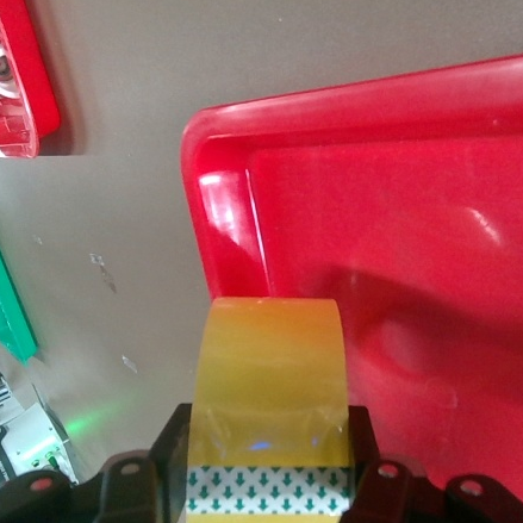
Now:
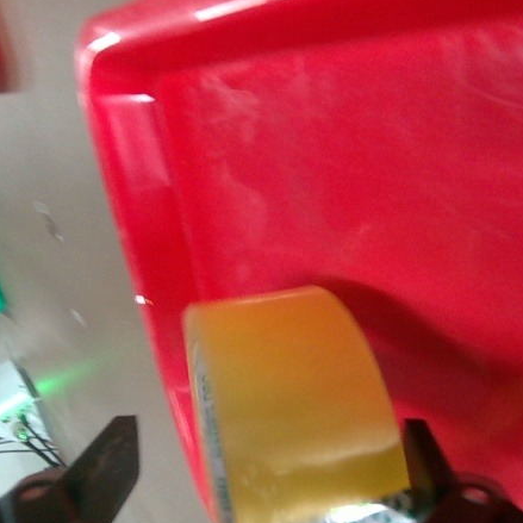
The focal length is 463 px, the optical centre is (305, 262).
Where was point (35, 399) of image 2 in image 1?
[63, 441]
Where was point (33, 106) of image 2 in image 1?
[100, 167]
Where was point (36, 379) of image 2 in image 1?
[66, 420]
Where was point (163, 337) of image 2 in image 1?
hidden
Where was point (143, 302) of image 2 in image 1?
hidden
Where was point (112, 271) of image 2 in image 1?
[176, 319]
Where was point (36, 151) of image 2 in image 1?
[97, 208]
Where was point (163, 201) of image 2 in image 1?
[250, 261]
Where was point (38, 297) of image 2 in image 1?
[81, 341]
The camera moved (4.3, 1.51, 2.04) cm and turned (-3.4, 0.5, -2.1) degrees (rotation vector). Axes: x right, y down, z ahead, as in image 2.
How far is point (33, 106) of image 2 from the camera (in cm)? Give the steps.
Match in image 1: (100, 167)
Lens distortion: small
Corrected for the turn = (100, 167) rotated by (3.4, -0.5, 2.1) degrees = (96, 130)
Parallax in x = 96 - 33 = 63 px
Pixels from centre = 96 - 305 = -209 px
Depth = (focal length * move right - pixels from centre * move ahead) / parallax = (463 * 4.3 - (-209) * 2.04) / 63 = (1990.9 - (-426.36)) / 63 = 2417.26 / 63 = 38.4 cm
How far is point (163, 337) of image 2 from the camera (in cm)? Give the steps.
Match in image 1: hidden, so can't triangulate
Depth by eye: about 27.8 cm
